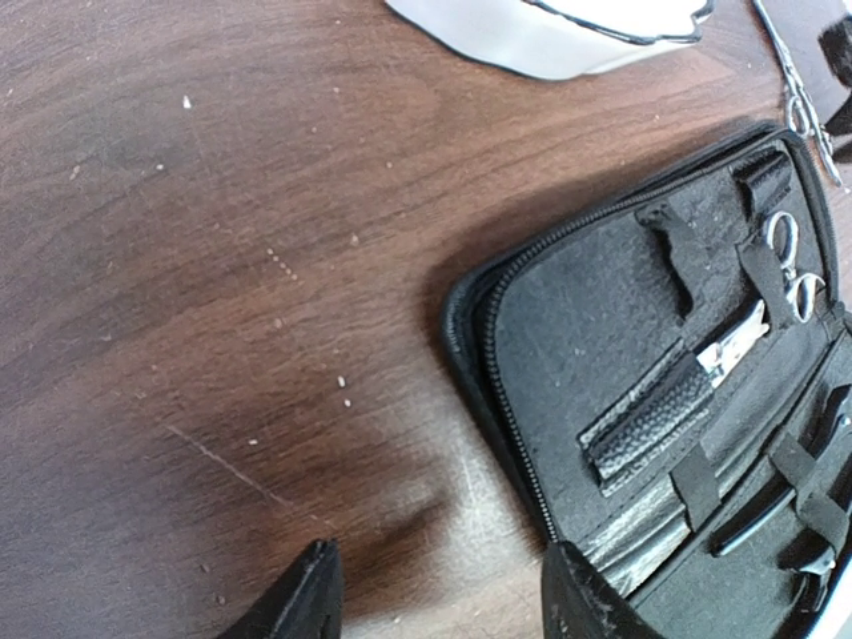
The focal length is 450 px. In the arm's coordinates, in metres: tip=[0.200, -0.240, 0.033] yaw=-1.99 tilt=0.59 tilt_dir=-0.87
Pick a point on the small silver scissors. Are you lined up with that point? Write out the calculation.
Small silver scissors: pixel (800, 286)
Going straight down, the gripper lands at: (415, 530)
Error right in the picture ≈ 0.182 m
Error up in the picture ≈ 0.083 m
Picture right, in the arm's axes = (cos(yaw), sin(yaw)) = (cos(-1.99), sin(-1.99)) = (-0.407, -0.913)
Picture up, in the arm's axes = (-sin(yaw), cos(yaw)) = (0.913, -0.407)
Move = error right × picture right + error up × picture up = 0.182 × (-0.407, -0.913) + 0.083 × (0.913, -0.407) = (0.002, -0.200) m
Goal = tip + move = (0.200, -0.240) + (0.002, -0.200) = (0.202, -0.440) m
Length of the move = √(0.002² + (-0.200)²) = 0.200 m
Lined up (within 0.02 m)? 0.200 ≥ 0.02, so no
